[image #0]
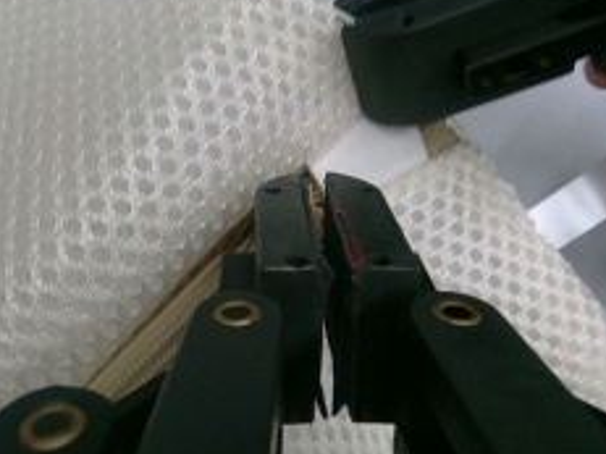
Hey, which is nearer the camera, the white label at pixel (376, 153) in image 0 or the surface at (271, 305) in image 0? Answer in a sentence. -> The surface at (271, 305) in image 0 is closest.
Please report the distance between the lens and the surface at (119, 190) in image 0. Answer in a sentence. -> That's 11.8 cm.
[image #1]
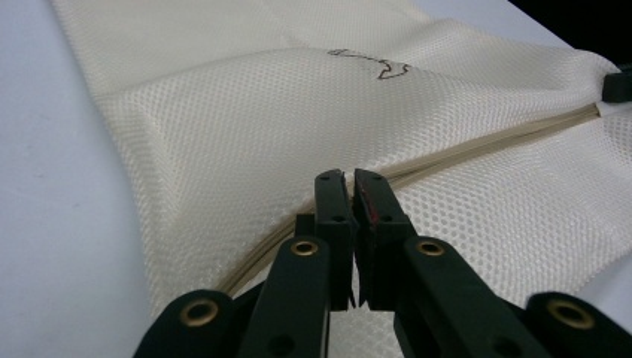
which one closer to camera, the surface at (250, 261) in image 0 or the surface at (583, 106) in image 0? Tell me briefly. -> The surface at (250, 261) in image 0, it seems.
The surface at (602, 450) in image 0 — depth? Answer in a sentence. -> The depth is 5.2 cm.
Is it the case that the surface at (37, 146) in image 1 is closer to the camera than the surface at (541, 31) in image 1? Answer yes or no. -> yes
